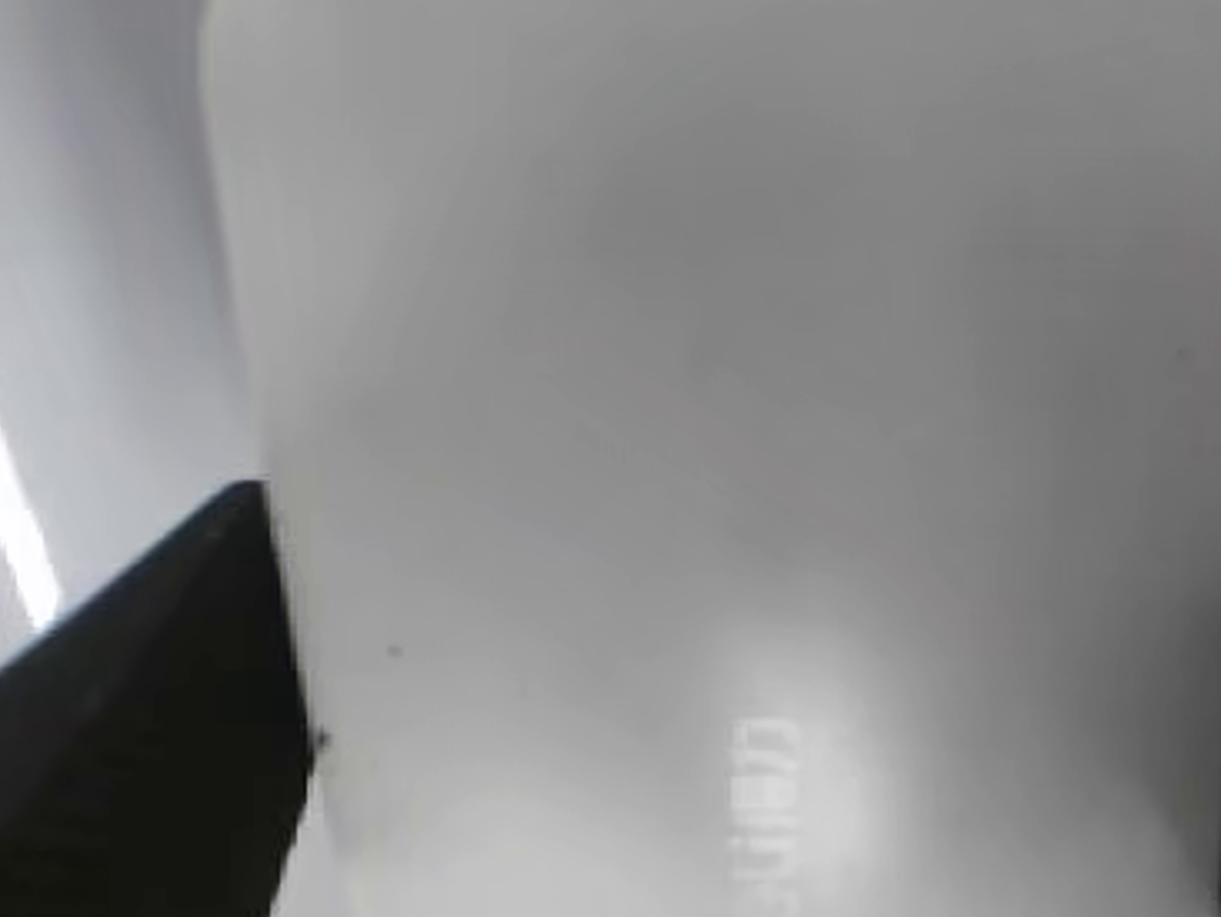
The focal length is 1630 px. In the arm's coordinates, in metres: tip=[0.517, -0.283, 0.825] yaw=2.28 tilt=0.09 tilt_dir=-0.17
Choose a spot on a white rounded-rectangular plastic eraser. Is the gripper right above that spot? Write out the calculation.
White rounded-rectangular plastic eraser: pixel (735, 465)
Spot straight below the gripper: (742, 579)
Gap right in the picture ≈ 0.000 m
Gap up in the picture ≈ 0.020 m
Picture right, in the arm's axes = (cos(yaw), sin(yaw)) = (cos(2.28), sin(2.28)) = (-0.651, 0.759)
Picture up, in the arm's axes = (-sin(yaw), cos(yaw)) = (-0.759, -0.651)
Move = gap right × picture right + gap up × picture up = 0.000 × (-0.651, 0.759) + 0.020 × (-0.759, -0.651) = (-0.015, -0.013) m
New position = tip + move = (0.517, -0.283) + (-0.015, -0.013) = (0.502, -0.296) m
Distance to move = √((-0.015)² + (-0.013)²) = 0.01985 m
Lined up (within 0.02 m)? 0.01985 < 0.02, so yes
